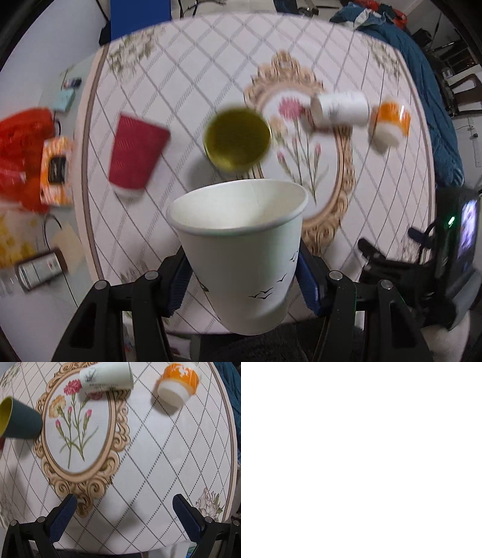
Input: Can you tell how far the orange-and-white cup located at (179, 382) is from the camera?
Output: 14.3 centimeters.
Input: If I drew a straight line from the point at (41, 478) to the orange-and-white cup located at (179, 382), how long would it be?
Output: 33.5 centimeters.
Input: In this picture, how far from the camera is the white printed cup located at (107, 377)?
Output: 15.2 centimeters.
